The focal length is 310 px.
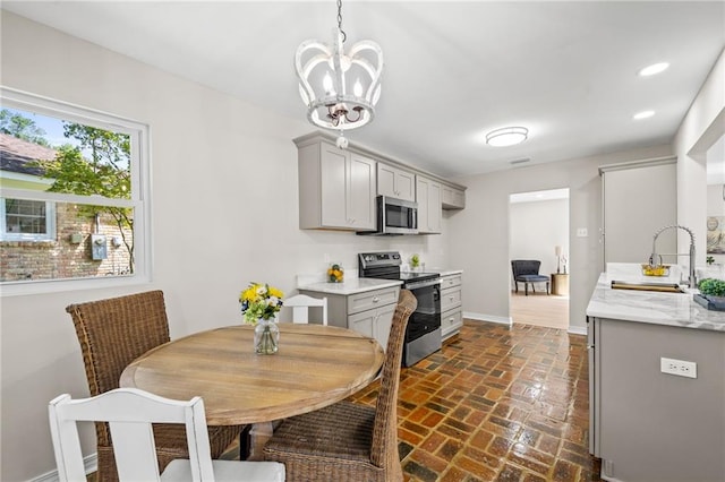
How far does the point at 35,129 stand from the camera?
1.83 m

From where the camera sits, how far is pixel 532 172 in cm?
486

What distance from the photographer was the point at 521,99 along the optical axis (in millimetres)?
2688

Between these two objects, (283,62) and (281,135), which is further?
(281,135)

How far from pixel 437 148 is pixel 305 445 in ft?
12.2

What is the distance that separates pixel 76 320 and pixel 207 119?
1707mm

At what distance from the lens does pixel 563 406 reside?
244cm

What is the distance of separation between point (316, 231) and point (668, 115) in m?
3.65

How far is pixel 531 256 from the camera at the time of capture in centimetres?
820

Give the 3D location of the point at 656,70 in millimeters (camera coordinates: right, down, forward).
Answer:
(2117, -1228, 2250)

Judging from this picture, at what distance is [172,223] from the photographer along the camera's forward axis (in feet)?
7.36

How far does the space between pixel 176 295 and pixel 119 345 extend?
74 cm

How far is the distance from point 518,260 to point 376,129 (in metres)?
6.06

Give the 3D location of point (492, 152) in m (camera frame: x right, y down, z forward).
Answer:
(1.76, -1.21, 4.24)

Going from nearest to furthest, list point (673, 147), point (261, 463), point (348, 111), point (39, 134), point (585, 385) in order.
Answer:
point (261, 463), point (348, 111), point (39, 134), point (585, 385), point (673, 147)

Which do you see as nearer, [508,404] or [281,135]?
[508,404]

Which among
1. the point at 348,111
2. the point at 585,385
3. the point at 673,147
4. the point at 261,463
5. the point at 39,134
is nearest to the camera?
the point at 261,463

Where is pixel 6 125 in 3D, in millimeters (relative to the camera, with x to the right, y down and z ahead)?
(-1987, -647, 1742)

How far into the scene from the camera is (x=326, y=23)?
5.83 feet

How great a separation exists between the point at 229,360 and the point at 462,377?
238cm

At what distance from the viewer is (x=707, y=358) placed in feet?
4.72

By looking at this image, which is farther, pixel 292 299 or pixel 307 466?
pixel 292 299

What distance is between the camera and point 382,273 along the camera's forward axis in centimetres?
403
